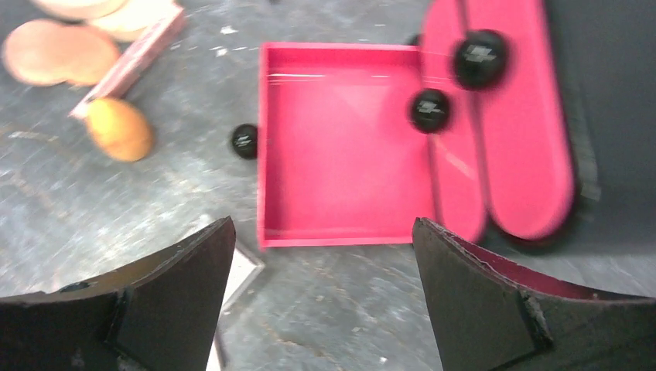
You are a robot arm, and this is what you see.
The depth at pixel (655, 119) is 13.7 cm.
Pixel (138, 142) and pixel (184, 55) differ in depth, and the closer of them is pixel (138, 142).
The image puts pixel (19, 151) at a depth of 27.1 cm.
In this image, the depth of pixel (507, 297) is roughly 7.2 cm.
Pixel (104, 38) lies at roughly 29.2 cm from the camera.
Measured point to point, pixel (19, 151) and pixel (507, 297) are 35.6 cm apart.
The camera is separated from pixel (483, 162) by 18.7 cm.
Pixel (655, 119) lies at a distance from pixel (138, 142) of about 31.5 cm.
